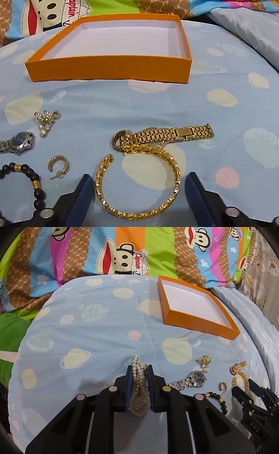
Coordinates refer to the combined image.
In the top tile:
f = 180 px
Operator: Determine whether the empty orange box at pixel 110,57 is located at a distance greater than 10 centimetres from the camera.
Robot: Yes
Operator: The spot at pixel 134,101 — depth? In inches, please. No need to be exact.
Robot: 7 inches
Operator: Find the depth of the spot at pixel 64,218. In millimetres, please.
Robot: 67 millimetres
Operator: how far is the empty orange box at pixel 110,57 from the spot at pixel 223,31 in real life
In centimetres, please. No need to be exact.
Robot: 31 centimetres
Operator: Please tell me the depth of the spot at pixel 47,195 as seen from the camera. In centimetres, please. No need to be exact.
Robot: 11 centimetres
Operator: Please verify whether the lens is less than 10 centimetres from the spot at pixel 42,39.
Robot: No
